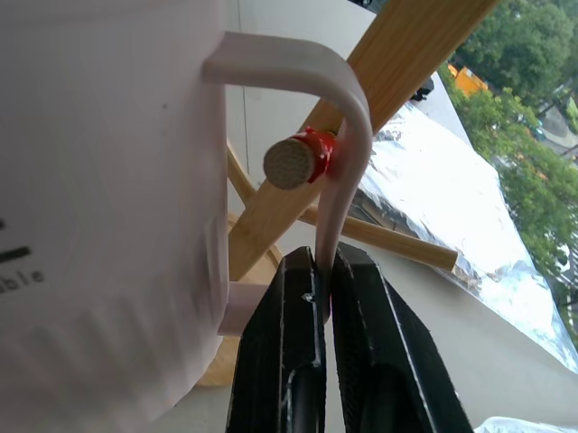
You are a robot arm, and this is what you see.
### Find a red-tipped peg. Give the pixel, then the depth in centimeters. Format: JSON
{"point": [298, 161], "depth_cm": 7.3}

### closer to camera: the loop handle at (336, 161) or the surface at (406, 96)? Format: JSON
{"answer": "loop handle at (336, 161)"}

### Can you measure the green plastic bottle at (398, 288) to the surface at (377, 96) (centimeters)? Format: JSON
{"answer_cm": null}

### Which of the surface at (298, 211) and the surface at (155, 323) is the camera farther from? Format: JSON
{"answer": "surface at (298, 211)"}

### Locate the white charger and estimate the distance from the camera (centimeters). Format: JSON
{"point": null, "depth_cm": null}

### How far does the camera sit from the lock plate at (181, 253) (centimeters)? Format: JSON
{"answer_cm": null}

